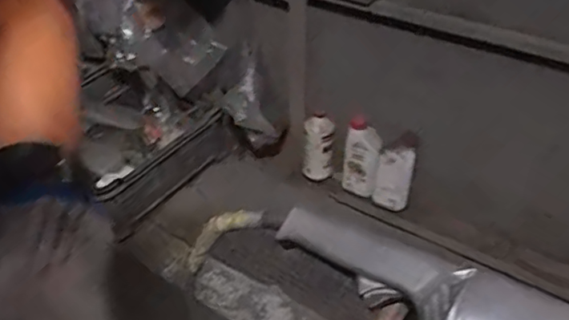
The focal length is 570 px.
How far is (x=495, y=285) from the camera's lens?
434 millimetres

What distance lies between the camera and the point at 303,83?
4.923 ft

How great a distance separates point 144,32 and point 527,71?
0.910m

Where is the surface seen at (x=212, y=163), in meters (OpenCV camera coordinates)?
(-0.241, 0.012, 1.908)

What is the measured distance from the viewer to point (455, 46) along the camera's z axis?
4.191ft

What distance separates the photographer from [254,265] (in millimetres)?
1496

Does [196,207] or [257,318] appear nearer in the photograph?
[257,318]

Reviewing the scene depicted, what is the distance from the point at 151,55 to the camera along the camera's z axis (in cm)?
159.4

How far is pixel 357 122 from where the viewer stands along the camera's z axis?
152.8 cm

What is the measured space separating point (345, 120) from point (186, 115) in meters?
0.575

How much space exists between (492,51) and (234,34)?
0.643 m

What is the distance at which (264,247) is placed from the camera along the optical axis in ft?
4.918

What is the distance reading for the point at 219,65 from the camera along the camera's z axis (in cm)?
163.4

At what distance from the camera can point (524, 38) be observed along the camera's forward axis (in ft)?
3.623

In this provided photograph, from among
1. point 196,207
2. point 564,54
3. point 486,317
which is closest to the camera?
point 486,317

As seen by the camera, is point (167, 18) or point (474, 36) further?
point (167, 18)

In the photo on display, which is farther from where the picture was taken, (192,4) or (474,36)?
(192,4)

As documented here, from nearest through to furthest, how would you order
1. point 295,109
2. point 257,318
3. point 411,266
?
1. point 411,266
2. point 257,318
3. point 295,109

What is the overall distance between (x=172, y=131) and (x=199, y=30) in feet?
1.091

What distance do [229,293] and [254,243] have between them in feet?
0.486

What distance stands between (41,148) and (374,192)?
1335mm

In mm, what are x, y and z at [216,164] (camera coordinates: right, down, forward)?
(-226, 14, 1898)

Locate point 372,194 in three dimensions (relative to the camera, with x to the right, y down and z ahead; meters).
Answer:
(0.241, 0.096, 1.577)
